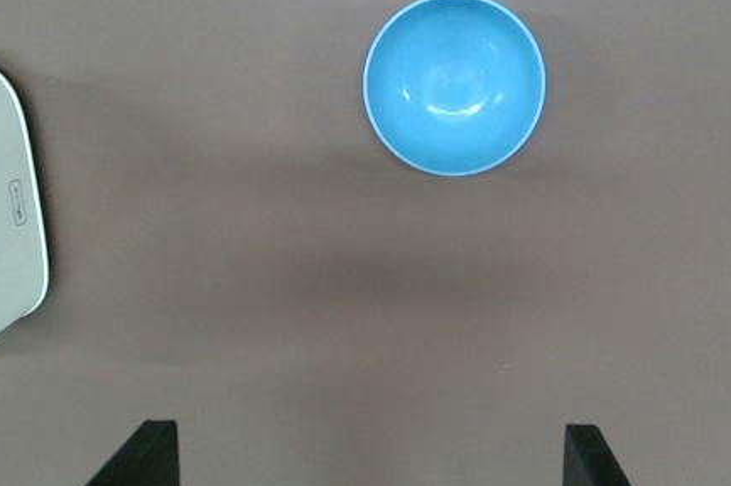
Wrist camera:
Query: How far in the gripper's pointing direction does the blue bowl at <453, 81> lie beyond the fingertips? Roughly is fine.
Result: roughly 37 cm
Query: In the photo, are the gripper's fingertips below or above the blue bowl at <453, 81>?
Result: below
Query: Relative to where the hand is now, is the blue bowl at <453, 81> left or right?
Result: right
